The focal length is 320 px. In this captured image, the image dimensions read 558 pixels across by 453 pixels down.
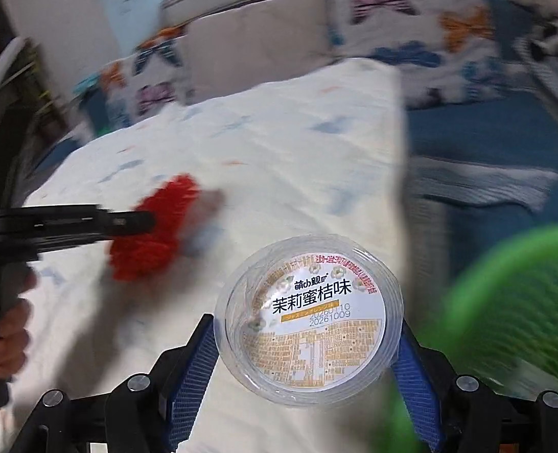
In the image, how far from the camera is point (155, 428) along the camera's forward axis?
0.06 meters

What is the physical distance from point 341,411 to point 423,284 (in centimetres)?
10.5

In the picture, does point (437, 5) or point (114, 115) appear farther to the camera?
point (114, 115)

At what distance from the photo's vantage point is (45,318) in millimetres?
277

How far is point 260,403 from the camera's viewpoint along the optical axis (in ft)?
0.52

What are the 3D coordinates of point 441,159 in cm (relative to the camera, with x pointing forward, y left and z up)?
(70.1, -40.4, 17.2)

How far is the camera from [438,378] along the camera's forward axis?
0.07m

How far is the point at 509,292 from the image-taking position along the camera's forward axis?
6.76 inches

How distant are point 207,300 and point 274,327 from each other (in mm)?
120

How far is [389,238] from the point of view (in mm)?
208

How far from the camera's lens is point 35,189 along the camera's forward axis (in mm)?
672

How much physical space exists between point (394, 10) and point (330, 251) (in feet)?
3.34

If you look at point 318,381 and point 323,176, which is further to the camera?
point 323,176

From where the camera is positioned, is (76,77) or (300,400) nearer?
(300,400)

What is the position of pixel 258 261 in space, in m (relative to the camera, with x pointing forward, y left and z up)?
(0.130, 0.008, -0.015)

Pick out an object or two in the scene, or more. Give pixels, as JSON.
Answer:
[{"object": "red net", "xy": [157, 228]}, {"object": "clear round plastic tub", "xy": [307, 314]}]

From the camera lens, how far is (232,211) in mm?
284

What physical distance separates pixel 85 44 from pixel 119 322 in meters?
1.86
